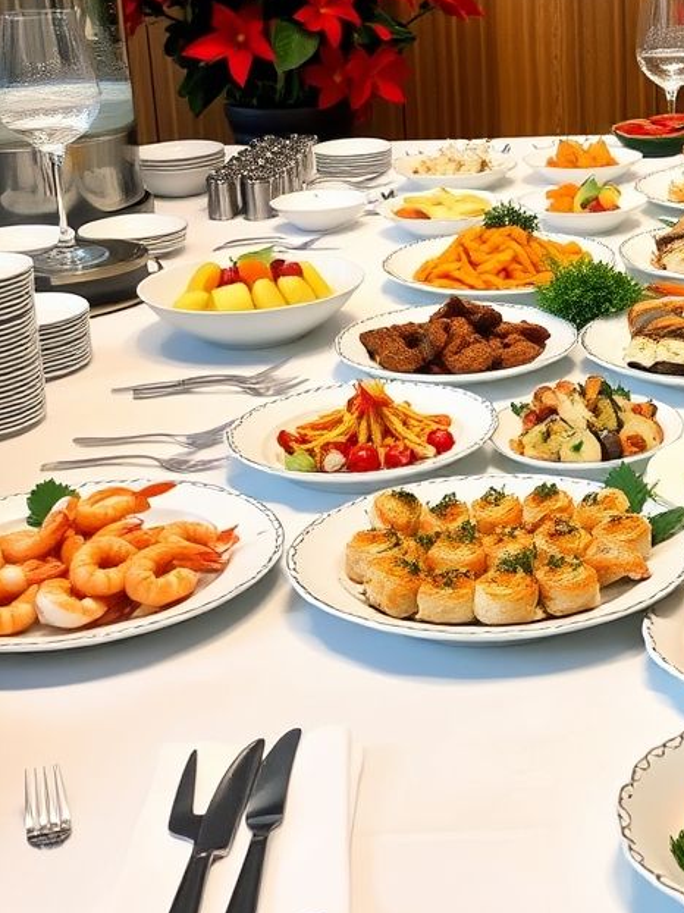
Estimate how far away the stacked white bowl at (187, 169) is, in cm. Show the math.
Opposite edges: (138, 166), (227, 158)
Physical size ≈ 16.0 cm
Size in pixels = sqrt((227 - 138)^2 + (166 - 158)^2) = 89 px
Focal length ≈ 1600 px
Depth = focal length * physical size / size in pixels = 1600 * 16.0 / 89 = 287.6 cm
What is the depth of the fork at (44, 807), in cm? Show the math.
Opposite edges: (39, 767), (51, 848)
Physical size ≈ 5.2 cm
Size in pixels = sqrt((51 - 39)^2 + (848 - 767)^2) = 82 px
Depth = focal length * physical size / size in pixels = 1600 * 5.2 / 82 = 101.5 cm
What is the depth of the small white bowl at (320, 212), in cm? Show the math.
Opposite edges: (272, 209), (369, 205)
Physical size ≈ 15.3 cm
Size in pixels = sqrt((369 - 272)^2 + (209 - 205)^2) = 97 px
Depth = focal length * physical size / size in pixels = 1600 * 15.3 / 97 = 252.4 cm
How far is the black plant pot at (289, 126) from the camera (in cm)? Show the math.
Opposite edges: (225, 117), (356, 117)
Physical size ≈ 36.2 cm
Size in pixels = 356 - 225 = 131 px
Depth = focal length * physical size / size in pixels = 1600 * 36.2 / 131 = 442.1 cm
